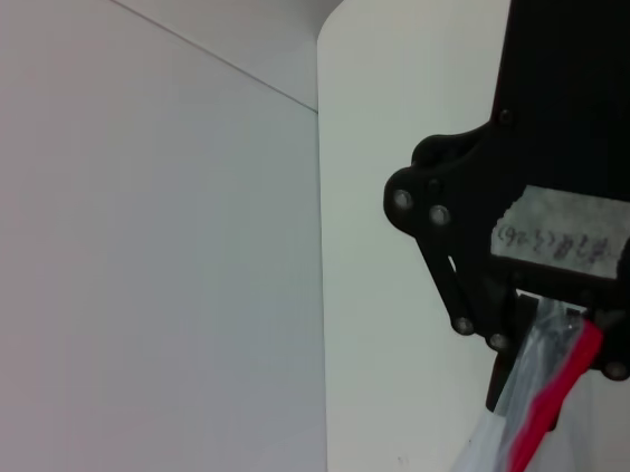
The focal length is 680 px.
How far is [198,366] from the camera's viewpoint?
22.1 cm

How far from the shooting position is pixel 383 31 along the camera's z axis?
0.26m

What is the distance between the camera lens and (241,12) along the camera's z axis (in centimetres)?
27.6

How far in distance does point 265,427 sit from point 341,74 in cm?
14.3

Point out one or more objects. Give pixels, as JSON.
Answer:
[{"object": "bag", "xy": [473, 469]}]

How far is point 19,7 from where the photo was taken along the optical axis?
0.22m

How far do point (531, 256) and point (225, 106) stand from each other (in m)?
0.21

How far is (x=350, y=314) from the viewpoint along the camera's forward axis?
24.0cm

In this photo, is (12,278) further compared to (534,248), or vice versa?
(12,278)

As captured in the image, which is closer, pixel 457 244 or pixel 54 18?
pixel 457 244

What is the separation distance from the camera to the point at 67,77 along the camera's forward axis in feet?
0.72

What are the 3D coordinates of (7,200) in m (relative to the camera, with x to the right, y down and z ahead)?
(-0.088, -0.010, 0.196)

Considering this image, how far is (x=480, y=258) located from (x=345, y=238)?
0.625 ft

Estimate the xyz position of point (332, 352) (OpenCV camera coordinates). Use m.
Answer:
(0.006, 0.042, 0.245)

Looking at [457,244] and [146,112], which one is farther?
[146,112]

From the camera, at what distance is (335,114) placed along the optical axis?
0.902ft

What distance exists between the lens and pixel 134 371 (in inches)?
8.13

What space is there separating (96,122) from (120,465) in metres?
0.11
